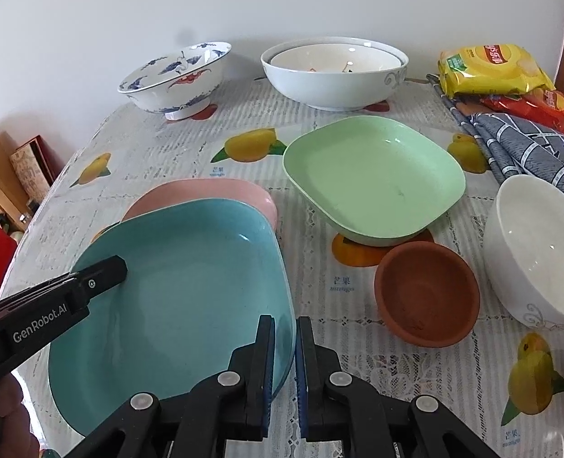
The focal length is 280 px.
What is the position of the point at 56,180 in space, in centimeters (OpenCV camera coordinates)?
(-37.6, -9.1, 35.4)

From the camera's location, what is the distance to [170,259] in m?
0.17

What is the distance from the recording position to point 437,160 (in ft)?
0.75

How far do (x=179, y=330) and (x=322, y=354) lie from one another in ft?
0.32

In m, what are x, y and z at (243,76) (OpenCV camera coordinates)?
(-0.069, -0.279, 0.453)

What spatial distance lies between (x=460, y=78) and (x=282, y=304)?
393mm

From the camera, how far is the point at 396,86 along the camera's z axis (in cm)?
28.6

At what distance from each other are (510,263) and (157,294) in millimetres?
219

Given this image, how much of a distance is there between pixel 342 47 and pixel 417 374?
447 mm

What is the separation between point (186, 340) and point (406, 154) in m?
0.26

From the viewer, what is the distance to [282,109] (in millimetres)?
349

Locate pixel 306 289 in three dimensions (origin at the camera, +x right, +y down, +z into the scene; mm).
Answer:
(17, 42, 190)

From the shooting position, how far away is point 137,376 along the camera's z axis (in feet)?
0.43

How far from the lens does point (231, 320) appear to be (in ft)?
0.47

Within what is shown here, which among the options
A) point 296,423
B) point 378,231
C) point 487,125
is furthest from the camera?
point 487,125

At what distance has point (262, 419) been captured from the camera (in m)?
0.06

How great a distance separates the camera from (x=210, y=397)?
0.06 meters

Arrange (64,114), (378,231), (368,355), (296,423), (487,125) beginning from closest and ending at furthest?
(296,423), (368,355), (378,231), (487,125), (64,114)

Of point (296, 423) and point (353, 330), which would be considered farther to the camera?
point (353, 330)

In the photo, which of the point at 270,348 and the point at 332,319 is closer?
the point at 270,348

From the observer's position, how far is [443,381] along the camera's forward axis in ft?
0.45

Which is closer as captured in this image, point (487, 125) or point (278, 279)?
point (278, 279)

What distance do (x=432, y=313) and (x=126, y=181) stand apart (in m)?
0.34
